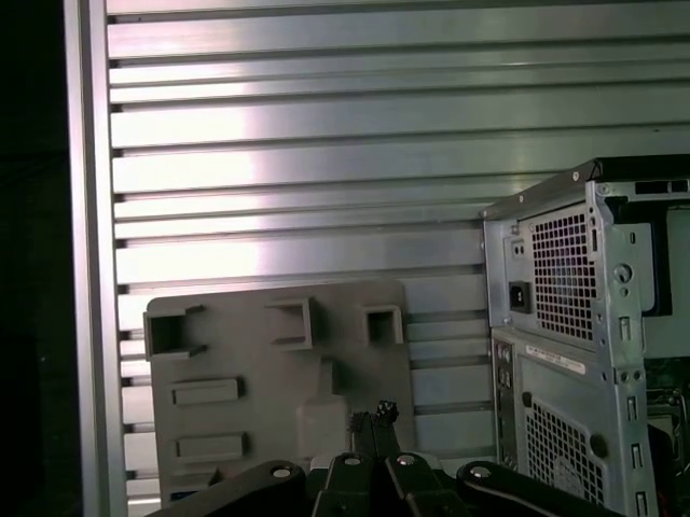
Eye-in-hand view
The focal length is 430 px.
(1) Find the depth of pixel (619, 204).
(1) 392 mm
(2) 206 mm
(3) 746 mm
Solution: 2
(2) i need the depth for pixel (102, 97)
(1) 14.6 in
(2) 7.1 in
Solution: 1
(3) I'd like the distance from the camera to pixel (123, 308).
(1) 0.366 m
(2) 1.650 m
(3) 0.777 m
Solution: 1
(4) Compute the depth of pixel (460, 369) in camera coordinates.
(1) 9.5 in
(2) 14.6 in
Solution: 2
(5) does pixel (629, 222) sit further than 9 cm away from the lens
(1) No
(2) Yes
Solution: 2
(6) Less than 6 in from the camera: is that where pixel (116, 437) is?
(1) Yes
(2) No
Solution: 2
